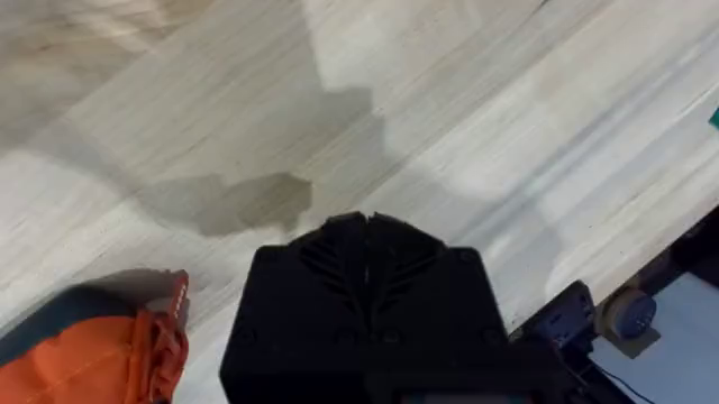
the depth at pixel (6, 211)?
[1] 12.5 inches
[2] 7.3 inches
[2]

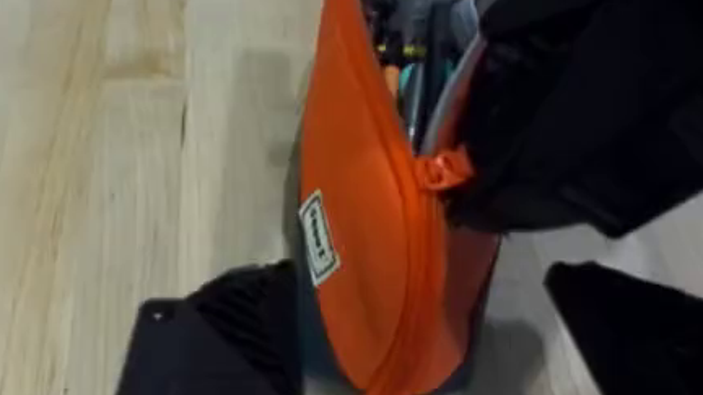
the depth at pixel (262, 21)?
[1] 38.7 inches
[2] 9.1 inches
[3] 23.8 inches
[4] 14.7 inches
[4]

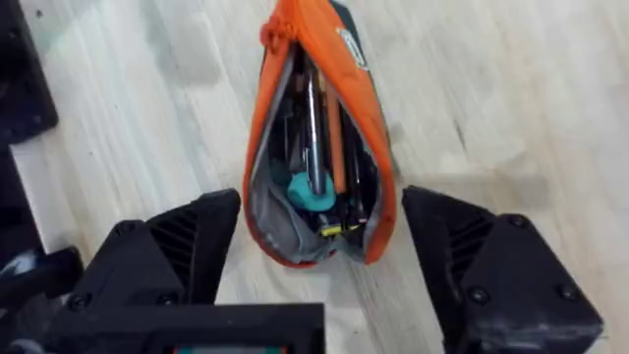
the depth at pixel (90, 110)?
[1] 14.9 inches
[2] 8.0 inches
[1]

